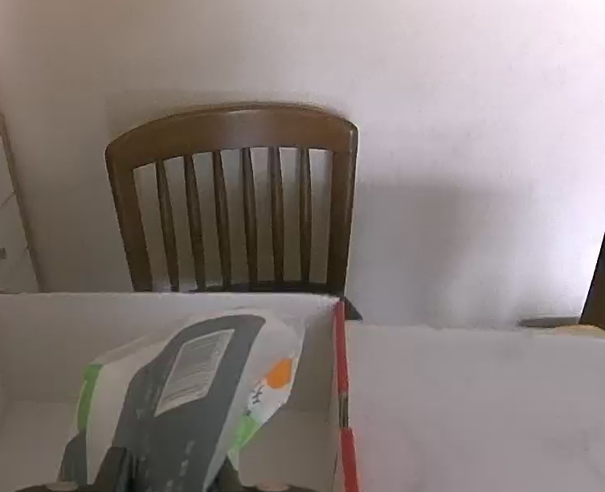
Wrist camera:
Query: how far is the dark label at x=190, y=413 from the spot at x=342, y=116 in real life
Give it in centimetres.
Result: 104.1 cm
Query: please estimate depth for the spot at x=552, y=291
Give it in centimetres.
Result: 132.6 cm
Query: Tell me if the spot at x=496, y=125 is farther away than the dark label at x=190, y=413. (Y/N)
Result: Y
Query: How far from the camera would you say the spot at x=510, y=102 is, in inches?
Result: 43.6 in
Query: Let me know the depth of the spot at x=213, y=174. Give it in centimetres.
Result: 111.1 cm
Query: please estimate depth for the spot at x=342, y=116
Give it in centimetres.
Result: 112.0 cm
